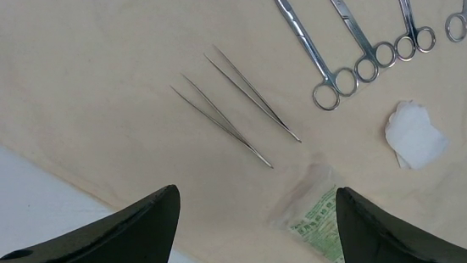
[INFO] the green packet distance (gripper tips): 0.210 m.
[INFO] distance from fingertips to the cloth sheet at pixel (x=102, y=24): 0.247 m.
